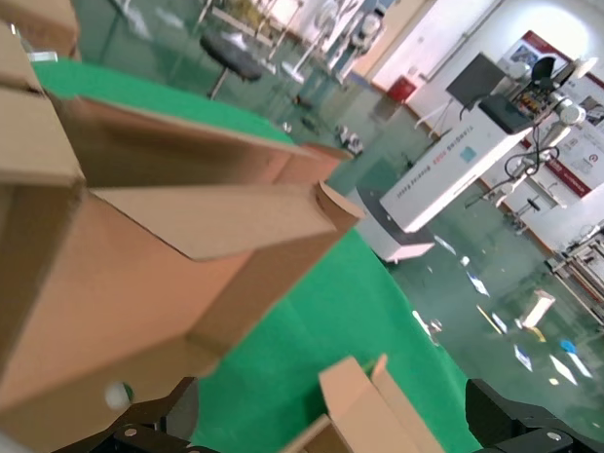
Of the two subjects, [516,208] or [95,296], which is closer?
[95,296]

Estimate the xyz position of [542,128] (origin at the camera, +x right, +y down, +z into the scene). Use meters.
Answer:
(1.529, -0.626, 2.405)

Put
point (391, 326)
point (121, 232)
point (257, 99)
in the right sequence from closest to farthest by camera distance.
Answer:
point (121, 232), point (391, 326), point (257, 99)

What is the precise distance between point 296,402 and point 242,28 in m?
4.799

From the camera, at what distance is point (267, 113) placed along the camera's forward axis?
3340mm

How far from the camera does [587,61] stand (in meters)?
2.169

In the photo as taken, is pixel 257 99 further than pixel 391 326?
Yes

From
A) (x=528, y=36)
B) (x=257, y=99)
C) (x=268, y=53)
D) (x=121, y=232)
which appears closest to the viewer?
(x=121, y=232)

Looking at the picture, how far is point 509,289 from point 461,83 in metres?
3.888

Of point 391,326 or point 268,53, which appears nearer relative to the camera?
point 391,326

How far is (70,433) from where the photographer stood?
29.5 centimetres

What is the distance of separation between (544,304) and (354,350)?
12.173 feet

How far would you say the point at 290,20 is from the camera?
4.804 meters

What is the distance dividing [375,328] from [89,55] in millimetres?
2584

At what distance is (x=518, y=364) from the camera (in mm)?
2993

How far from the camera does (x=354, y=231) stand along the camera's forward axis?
83.9cm

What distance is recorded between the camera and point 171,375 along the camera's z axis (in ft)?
1.221

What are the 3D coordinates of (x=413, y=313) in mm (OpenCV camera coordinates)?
(222, 172, 757)

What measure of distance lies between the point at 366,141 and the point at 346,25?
2.192 m

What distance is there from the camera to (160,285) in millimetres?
286

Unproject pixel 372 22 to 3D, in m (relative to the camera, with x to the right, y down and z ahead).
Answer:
(1.045, -3.010, 5.608)

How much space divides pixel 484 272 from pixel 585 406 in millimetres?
1404

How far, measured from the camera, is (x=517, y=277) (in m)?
4.634
